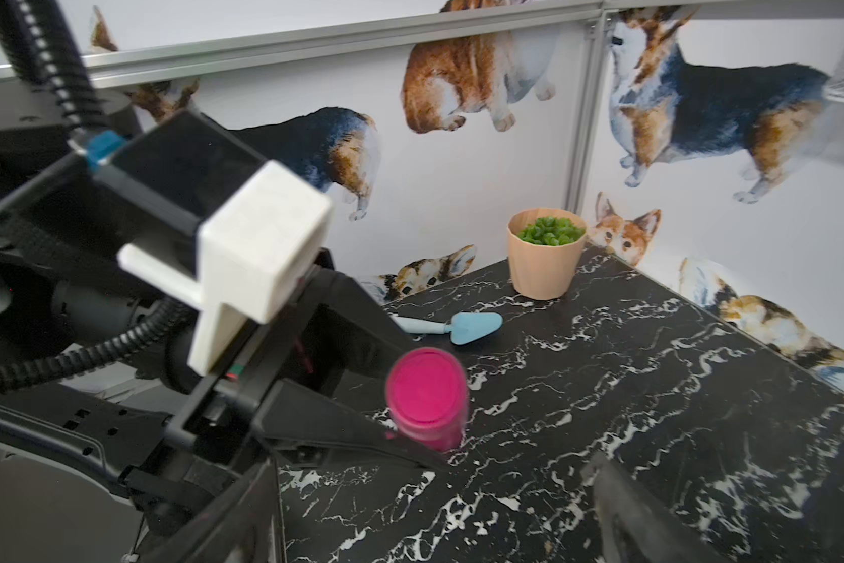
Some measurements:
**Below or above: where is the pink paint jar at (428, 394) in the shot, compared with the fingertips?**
above

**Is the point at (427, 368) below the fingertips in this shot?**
no

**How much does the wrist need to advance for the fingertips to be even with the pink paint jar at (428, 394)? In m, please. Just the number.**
0.031

